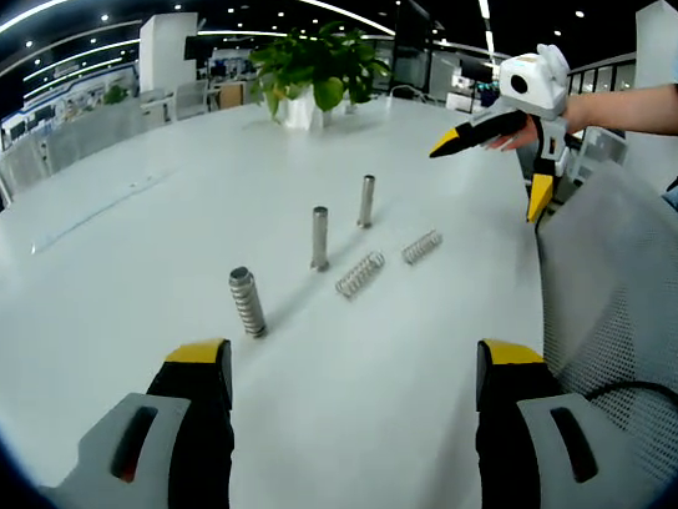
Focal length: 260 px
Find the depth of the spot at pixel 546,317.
20.7cm
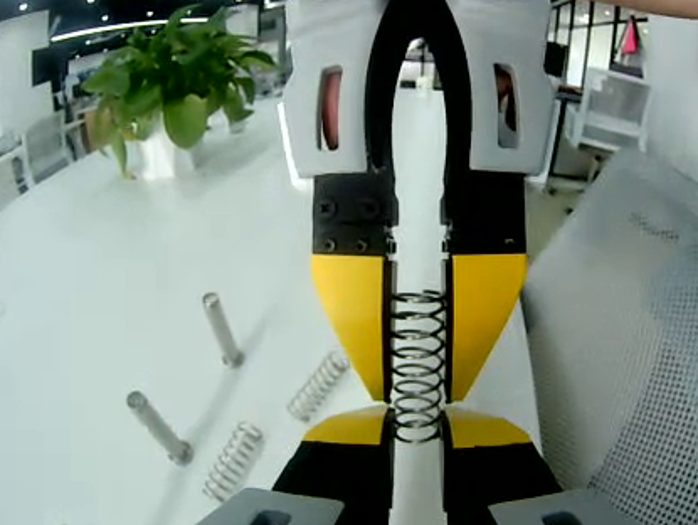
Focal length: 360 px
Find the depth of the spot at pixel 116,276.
33.6cm
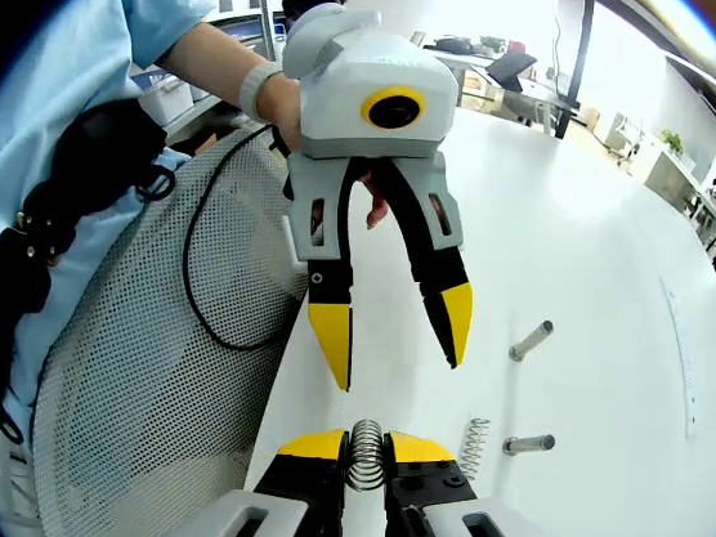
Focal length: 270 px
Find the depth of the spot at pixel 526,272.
27.1cm
